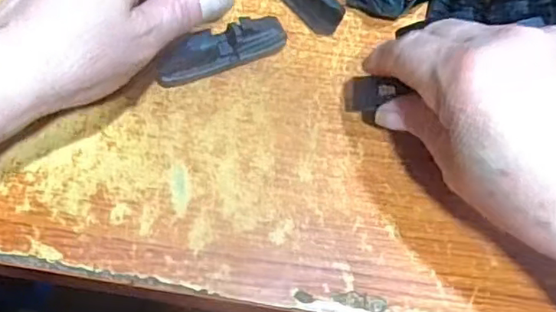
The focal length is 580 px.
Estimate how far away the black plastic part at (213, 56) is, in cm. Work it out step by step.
Endpoints: (156, 70), (283, 28)
Real size: about 7.3 cm
Size in pixels = sqrt((283 - 156)^2 + (70 - 28)^2) = 134 px
Depth = focal length * real size / size in pixels = 580 * 7.3 / 134 = 31.6 cm
